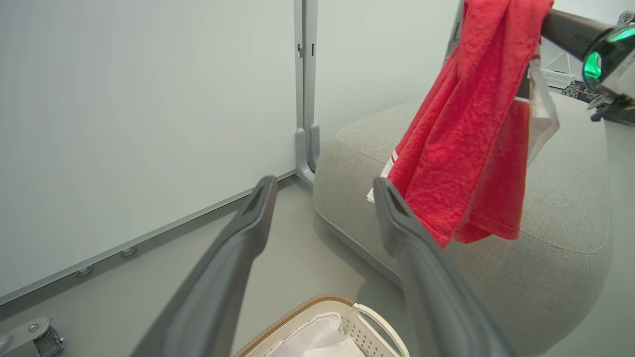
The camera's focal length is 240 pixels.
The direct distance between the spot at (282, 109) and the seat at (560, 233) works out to 71.3cm.
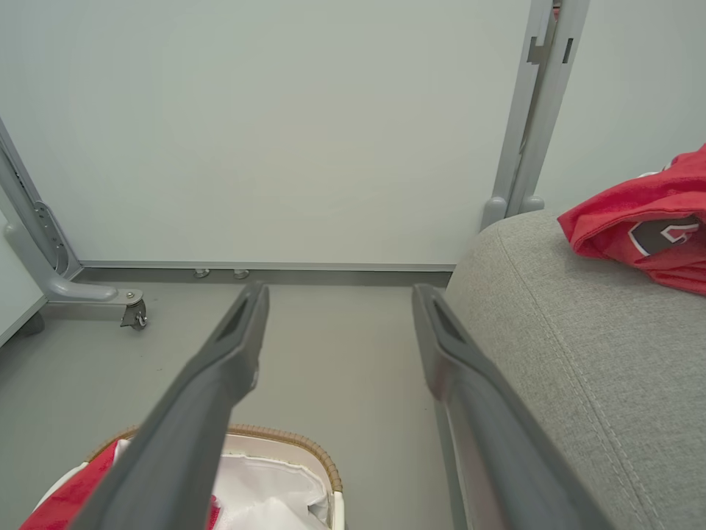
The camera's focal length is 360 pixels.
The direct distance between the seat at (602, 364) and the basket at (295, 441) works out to 31.3cm.
